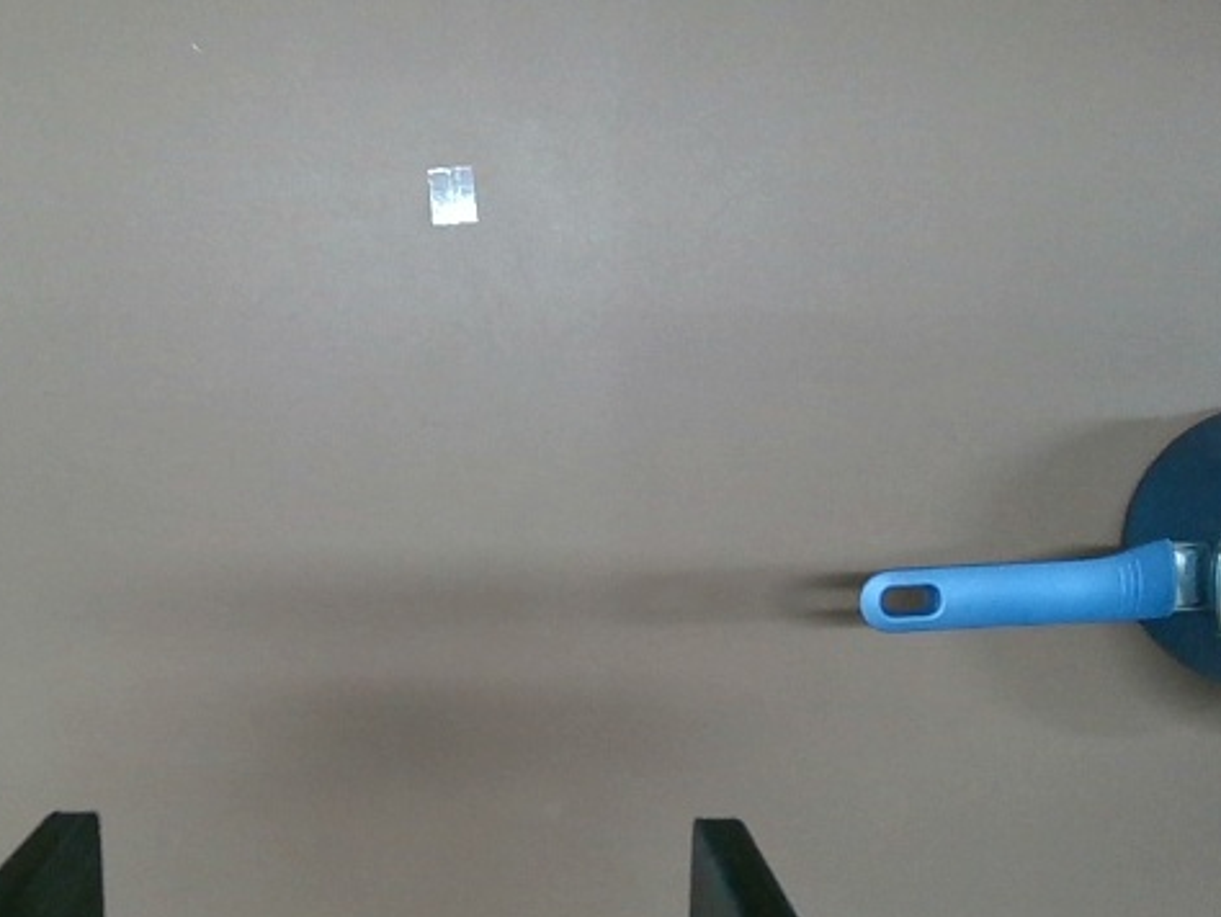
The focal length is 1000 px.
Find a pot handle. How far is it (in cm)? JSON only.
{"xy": [1129, 583], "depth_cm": 46.4}
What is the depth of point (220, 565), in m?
0.565
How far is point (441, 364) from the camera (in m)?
0.551
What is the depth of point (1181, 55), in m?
0.524
